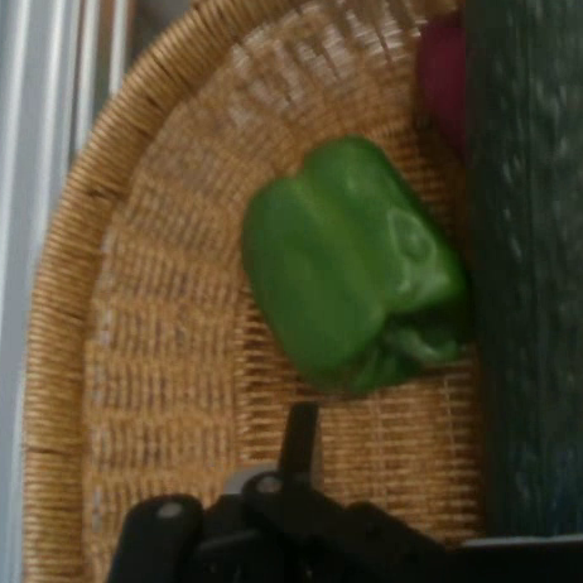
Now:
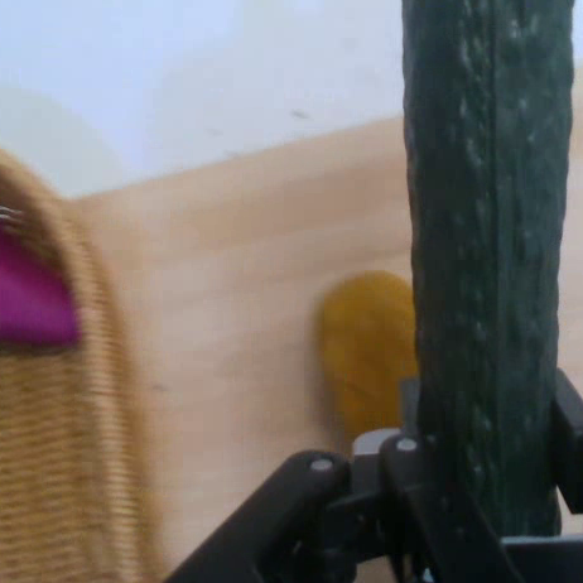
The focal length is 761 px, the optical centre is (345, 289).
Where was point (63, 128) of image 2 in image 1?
out of view
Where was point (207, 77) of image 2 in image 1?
out of view
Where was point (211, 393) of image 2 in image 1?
out of view
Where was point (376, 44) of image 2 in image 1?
out of view
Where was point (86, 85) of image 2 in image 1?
out of view
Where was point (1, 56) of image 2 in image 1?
out of view
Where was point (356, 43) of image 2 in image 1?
out of view
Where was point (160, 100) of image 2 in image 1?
out of view
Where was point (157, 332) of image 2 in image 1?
out of view
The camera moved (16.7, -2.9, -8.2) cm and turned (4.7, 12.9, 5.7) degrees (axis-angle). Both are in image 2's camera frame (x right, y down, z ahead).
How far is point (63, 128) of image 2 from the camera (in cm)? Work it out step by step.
In image 1: out of view, so can't triangulate
Estimated depth ≈ 38.7 cm
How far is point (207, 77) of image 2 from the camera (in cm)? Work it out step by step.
In image 1: out of view, so can't triangulate
Estimated depth ≈ 38.0 cm
